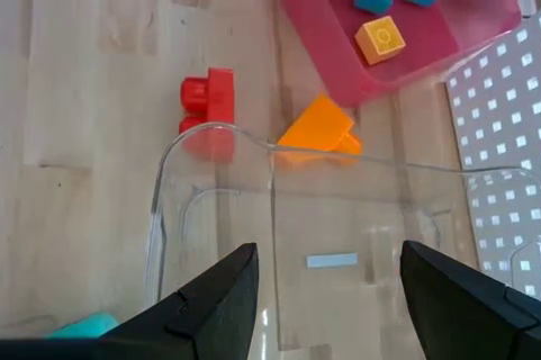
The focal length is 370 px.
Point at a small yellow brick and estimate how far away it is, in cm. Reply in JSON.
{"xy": [379, 38], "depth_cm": 32.9}
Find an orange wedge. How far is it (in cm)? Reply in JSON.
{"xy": [319, 127], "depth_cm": 29.1}
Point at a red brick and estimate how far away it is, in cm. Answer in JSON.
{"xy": [206, 100], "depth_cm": 26.7}
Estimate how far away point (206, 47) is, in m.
0.304
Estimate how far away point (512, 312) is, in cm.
6.4
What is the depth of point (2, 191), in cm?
24.4
